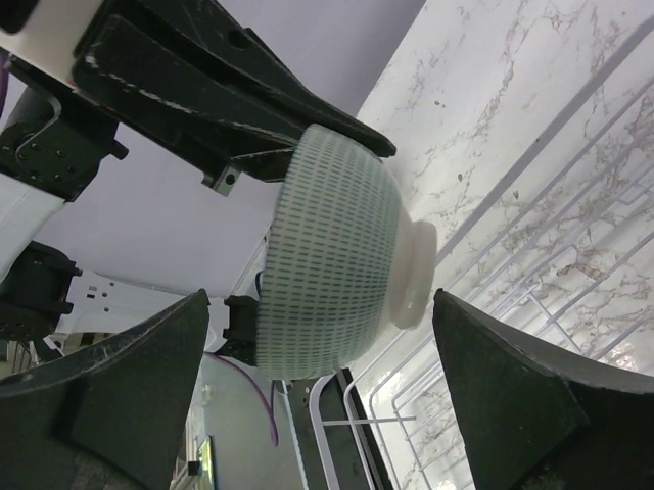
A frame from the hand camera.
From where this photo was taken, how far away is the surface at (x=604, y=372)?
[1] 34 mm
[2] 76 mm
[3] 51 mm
[2]
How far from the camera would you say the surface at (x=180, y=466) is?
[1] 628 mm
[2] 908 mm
[2]
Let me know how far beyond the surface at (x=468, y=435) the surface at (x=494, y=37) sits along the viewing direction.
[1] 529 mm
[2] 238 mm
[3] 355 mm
[3]
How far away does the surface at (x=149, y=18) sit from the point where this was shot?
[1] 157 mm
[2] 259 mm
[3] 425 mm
[1]
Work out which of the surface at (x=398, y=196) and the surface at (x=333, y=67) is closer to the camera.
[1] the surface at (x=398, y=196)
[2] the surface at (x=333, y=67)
[1]
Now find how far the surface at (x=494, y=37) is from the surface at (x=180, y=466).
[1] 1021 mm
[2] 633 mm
[1]
